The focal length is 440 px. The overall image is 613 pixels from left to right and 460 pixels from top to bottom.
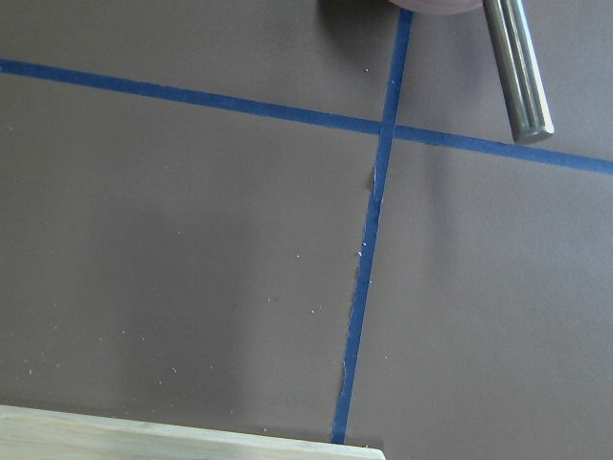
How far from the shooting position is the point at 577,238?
0.34 m

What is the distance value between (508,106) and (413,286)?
154 mm

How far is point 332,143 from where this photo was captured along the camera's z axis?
13.17 inches

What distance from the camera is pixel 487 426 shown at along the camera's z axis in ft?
1.12

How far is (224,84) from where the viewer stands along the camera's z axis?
331 millimetres

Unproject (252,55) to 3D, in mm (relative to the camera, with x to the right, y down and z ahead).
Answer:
(-41, -130, 332)

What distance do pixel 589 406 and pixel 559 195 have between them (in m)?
0.17

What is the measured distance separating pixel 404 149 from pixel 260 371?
0.20m

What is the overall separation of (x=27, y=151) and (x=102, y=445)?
0.22 metres

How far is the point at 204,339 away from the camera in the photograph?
1.091ft

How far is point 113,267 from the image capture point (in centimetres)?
33.0

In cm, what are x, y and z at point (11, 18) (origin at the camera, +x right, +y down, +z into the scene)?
(-21.8, -15.5, 32.5)

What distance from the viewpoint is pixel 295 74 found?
1.093 feet

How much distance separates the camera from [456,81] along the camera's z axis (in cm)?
33.8

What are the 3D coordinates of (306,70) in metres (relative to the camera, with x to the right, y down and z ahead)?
(-0.001, -0.119, 0.334)

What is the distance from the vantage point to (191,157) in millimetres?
331

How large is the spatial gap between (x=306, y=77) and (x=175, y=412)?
270 millimetres

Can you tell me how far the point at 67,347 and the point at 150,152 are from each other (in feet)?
0.52
